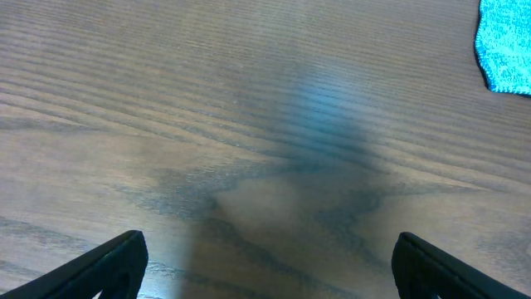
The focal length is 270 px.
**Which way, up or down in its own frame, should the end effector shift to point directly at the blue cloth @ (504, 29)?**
up

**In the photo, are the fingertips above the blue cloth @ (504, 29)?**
no

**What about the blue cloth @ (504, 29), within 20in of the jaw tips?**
yes

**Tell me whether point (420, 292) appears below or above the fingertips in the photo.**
below

